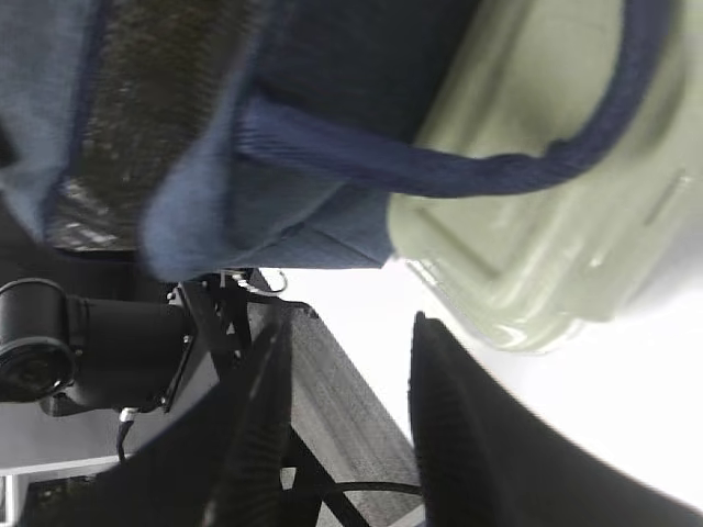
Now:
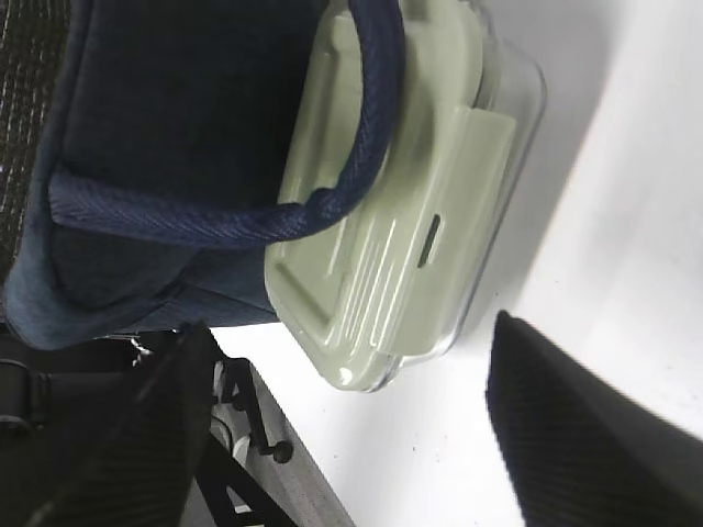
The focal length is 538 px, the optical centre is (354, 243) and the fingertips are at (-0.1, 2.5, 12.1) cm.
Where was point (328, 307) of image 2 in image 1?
[498, 262]
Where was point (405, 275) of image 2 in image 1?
[627, 230]
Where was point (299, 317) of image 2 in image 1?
[450, 269]
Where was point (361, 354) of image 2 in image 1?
[543, 315]
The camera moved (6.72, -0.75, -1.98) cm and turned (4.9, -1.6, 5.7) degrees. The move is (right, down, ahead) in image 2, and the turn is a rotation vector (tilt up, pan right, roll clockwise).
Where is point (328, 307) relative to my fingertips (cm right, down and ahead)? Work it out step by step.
Match in image 1: (498, 262)
Lens distortion: small
Without the rotation = (498, 262) rotated by (-4.9, 1.6, -5.7) degrees = (519, 293)
Parallax in x = 519 - 328 = 191 px
Pixels from centre = 519 - 354 = 165 px
Depth = (focal length * move right - pixels from centre * move ahead) / parallax = (538 * 6.72 - 165 * (-1.98)) / 191 = (3615.36 - (-326.7)) / 191 = 3942.06 / 191 = 20.6 cm
Right of the camera = (x - centre x) * depth / focal length = (328 - 354) * 20.6 / 538 = -1.0 cm
Down from the camera = (y - centre y) * depth / focal length = (307 - 243) * 20.6 / 538 = 2.5 cm
From the fingertips = (right, down, depth) - fingertips = (-1.0, 2.5, 20.6) - (-0.1, 2.5, 12.1) = (-0.9, 0.0, 8.5) cm
Between the fingers? no
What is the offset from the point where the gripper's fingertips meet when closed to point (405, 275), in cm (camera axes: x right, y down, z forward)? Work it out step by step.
Match in image 1: (627, 230)
Lens distortion: small
Without the rotation = (627, 230) rotated by (-4.9, 1.6, -5.7) degrees = (646, 248)
Parallax in x = 646 - 405 = 241 px
Pixels from centre = 646 - 354 = 292 px
Depth = (focal length * move right - pixels from centre * move ahead) / parallax = (538 * 6.72 - 292 * (-1.98)) / 241 = (3615.36 - (-578.16)) / 241 = 4193.52 / 241 = 17.4 cm
Right of the camera = (x - centre x) * depth / focal length = (405 - 354) * 17.4 / 538 = 1.6 cm
Down from the camera = (y - centre y) * depth / focal length = (275 - 243) * 17.4 / 538 = 1.0 cm
From the fingertips = (right, down, depth) - fingertips = (1.6, 1.0, 17.4) - (-0.1, 2.5, 12.1) = (1.7, -1.5, 5.3) cm
Between the fingers? no
